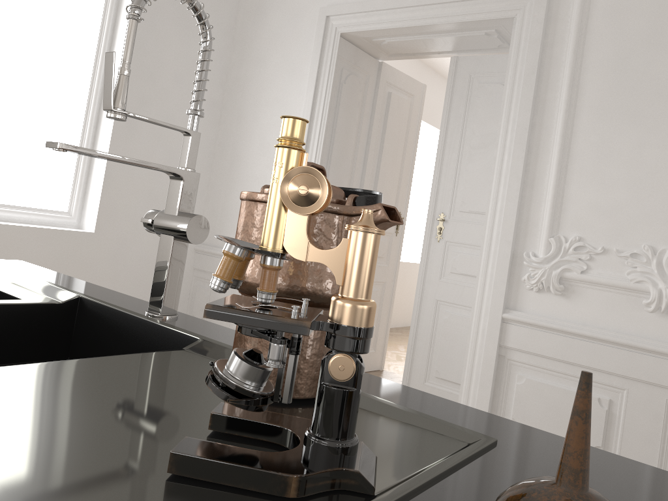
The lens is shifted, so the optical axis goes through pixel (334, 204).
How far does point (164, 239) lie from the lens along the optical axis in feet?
3.38

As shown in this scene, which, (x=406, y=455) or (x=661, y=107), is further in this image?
(x=661, y=107)

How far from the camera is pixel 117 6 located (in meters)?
3.92

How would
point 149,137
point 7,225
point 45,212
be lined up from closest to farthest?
point 7,225
point 45,212
point 149,137

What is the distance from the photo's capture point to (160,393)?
628mm

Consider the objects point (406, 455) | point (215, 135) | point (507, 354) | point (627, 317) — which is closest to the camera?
point (406, 455)

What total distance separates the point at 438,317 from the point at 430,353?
245 mm

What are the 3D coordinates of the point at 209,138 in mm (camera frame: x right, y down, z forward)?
(-959, -508, 4452)

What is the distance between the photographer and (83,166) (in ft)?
12.5

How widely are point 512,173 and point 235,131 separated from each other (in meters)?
2.19

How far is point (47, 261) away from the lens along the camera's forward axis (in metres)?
3.52

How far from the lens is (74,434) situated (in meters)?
0.49

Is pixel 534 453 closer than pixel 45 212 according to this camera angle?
Yes

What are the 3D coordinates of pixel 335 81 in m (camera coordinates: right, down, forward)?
(0.01, -0.85, 4.01)

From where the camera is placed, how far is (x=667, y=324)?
8.57 ft

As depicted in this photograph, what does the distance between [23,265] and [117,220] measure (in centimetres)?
259

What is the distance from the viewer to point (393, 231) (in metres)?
4.71

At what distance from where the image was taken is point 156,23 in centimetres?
397

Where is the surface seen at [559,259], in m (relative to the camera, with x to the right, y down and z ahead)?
(1.13, 0.28, 2.89)

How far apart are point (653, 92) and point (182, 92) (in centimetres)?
301

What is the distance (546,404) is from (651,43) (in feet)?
6.02

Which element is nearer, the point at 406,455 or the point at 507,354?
the point at 406,455

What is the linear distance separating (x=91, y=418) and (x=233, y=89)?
13.5 ft
